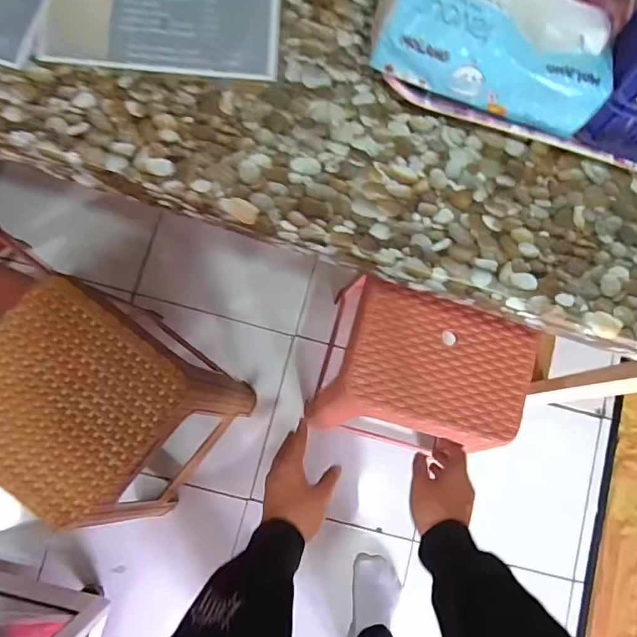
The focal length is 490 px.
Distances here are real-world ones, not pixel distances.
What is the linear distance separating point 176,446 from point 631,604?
3.755 ft

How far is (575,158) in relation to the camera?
488 mm

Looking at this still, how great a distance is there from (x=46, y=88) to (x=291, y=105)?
22.3 cm

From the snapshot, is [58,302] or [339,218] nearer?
[339,218]

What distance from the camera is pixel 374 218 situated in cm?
47.0

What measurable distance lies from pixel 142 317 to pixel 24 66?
23.60 inches

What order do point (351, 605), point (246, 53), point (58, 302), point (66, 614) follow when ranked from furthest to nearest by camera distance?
1. point (351, 605)
2. point (66, 614)
3. point (58, 302)
4. point (246, 53)

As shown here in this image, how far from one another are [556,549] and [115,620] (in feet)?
3.472

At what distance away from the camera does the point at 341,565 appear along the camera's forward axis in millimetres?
1106

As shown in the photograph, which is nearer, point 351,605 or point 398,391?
point 398,391

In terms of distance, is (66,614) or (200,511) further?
(200,511)

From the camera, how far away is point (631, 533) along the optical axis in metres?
1.149

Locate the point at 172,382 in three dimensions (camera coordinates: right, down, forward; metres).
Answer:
(-0.209, 0.097, 0.717)

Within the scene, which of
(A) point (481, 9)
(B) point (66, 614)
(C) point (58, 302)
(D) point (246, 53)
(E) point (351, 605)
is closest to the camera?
(A) point (481, 9)

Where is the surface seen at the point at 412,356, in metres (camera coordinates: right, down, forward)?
(0.144, 0.061, 0.745)

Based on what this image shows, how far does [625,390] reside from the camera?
117.0 cm

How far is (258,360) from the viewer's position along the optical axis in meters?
1.215

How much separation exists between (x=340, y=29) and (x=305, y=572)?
1.063 meters

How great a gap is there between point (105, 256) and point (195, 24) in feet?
2.688

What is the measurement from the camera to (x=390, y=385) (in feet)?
2.443

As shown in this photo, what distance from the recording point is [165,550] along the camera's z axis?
111.4cm

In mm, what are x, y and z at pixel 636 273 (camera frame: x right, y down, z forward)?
(304, -41, 465)

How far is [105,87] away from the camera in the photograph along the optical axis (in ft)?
1.595
